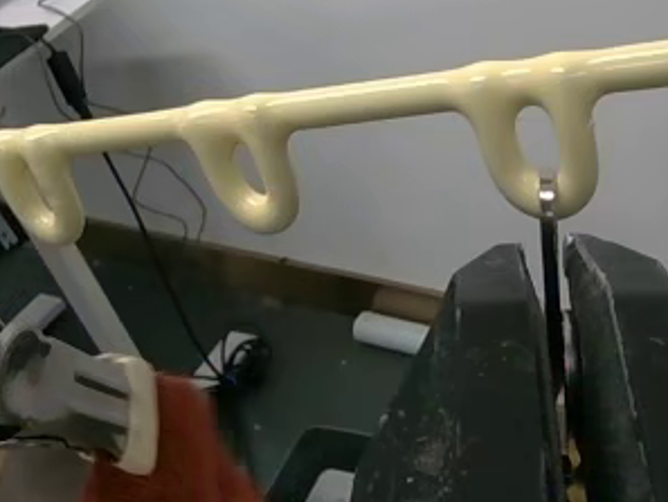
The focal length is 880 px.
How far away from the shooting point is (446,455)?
67 millimetres

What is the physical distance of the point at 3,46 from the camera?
1.064 m

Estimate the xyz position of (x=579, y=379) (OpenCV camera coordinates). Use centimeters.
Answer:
(2.6, 1.4, 9.1)

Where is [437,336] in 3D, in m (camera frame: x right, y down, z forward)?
(0.009, 0.008, 0.080)

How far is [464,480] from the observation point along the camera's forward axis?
6.4 centimetres

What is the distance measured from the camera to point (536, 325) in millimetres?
79

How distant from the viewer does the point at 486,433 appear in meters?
0.067

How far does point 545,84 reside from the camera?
10.5cm

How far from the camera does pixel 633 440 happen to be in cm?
6.6

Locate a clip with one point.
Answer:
(543,228)

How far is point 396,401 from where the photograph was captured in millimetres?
76
